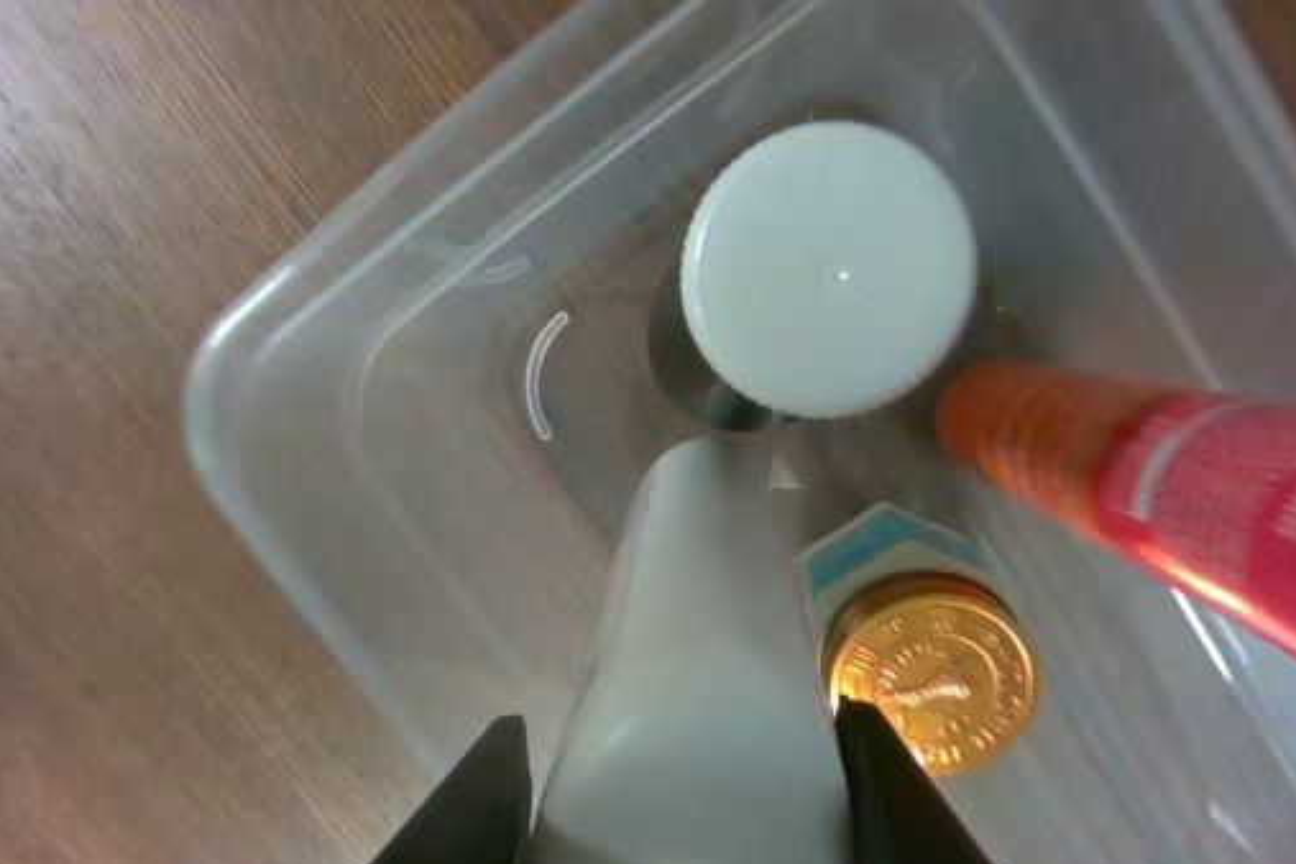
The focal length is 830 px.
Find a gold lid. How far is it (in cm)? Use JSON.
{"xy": [924, 655], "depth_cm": 15.3}
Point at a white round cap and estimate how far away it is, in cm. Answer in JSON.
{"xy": [829, 246], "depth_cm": 8.3}
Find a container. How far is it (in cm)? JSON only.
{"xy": [435, 423], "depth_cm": 21.0}
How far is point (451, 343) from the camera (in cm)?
20.6
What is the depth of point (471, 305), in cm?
20.3
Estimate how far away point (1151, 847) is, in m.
0.219
